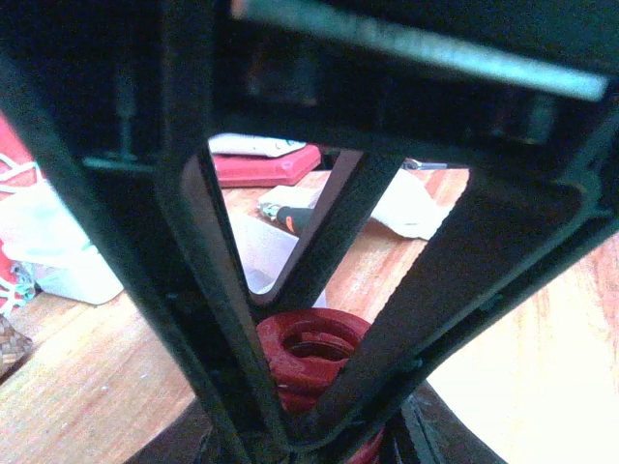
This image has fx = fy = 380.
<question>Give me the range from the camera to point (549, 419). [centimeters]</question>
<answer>That's 22.7 cm.</answer>
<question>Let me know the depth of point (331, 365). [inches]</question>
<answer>2.7 in, roughly.</answer>
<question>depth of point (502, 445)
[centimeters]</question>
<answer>I'd estimate 22.1 cm.</answer>
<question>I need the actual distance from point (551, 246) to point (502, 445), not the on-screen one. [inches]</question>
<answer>~9.3 in</answer>
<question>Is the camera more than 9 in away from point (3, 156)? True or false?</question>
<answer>true</answer>
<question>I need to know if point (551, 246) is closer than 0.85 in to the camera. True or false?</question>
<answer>false</answer>
